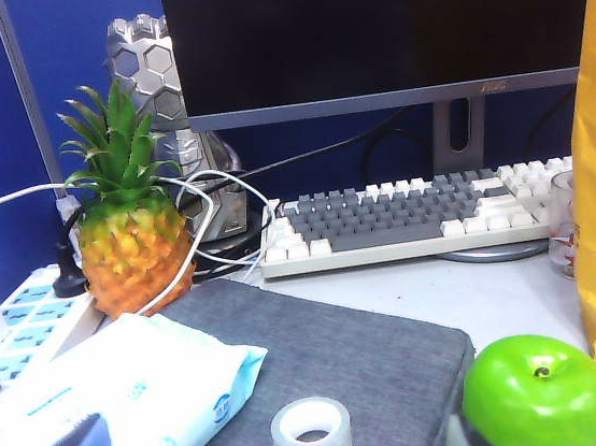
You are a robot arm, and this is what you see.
How far apart are the toy pineapple at pixel (132, 246) and the keyboard at pixel (401, 217) in real space, point to point? Measure in mm. Digits only. Answer: 279
From the camera's viewpoint, is the spot at pixel (440, 25) closer in than the tape roll at pixel (311, 436)? Return a boolean. Answer: false
From the spot at pixel (309, 440), how far is the wipes pack at pixel (132, 394)? Measure in mm. Digits only. Answer: 109
Given the spot at pixel (141, 257) and the keyboard at pixel (401, 217), return the one closer to the camera. Answer: spot at pixel (141, 257)
How much more distant than the apple at pixel (541, 405) is the wipes pack at pixel (132, 394)? Measure in mm. Digits only. Answer: 61
depth from camera for the spot at pixel (309, 440)
Measure in mm. Digits only. Answer: 289
